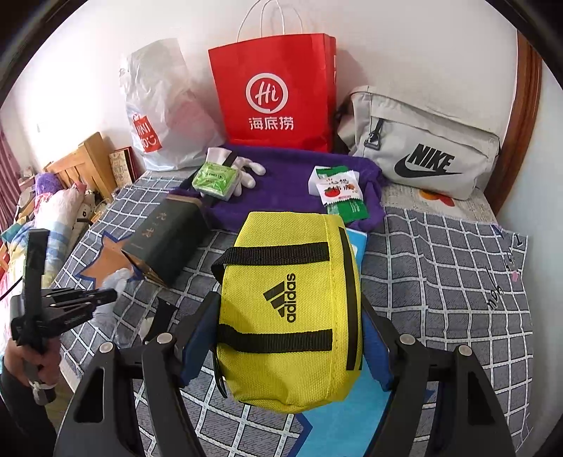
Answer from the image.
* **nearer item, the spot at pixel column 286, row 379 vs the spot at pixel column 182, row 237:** The spot at pixel column 286, row 379.
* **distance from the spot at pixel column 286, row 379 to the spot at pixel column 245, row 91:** 44.5 cm.
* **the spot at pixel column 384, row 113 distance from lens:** 31.0 cm.
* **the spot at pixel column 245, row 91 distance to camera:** 34.6 cm.
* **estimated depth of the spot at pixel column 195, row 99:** 39.0 cm.
